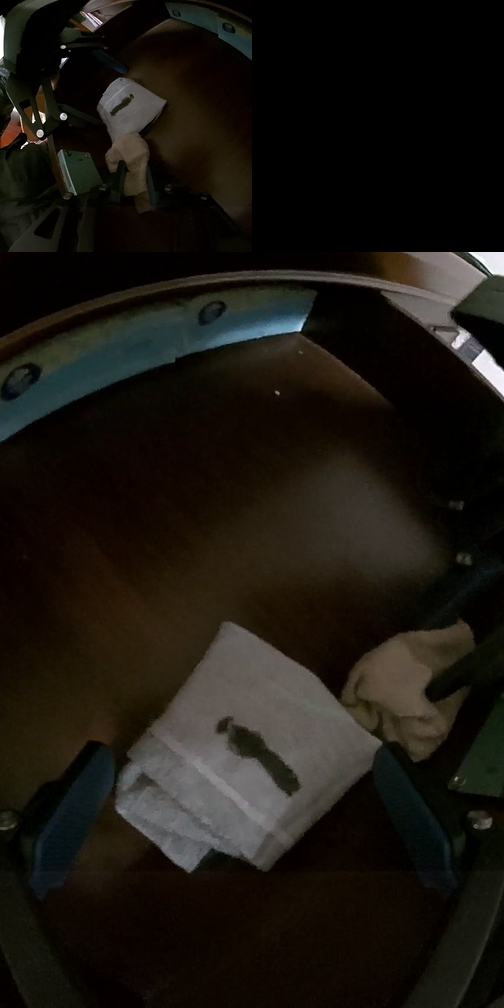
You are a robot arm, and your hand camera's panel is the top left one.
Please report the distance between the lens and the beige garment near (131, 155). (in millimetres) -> 110 millimetres
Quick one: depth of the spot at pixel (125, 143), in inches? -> 4.7 inches
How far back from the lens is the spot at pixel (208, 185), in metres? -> 0.086 metres
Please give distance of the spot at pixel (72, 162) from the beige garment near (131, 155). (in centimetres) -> 5.5 centimetres
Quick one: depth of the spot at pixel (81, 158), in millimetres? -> 102 millimetres
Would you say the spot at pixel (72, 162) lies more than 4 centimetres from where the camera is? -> yes
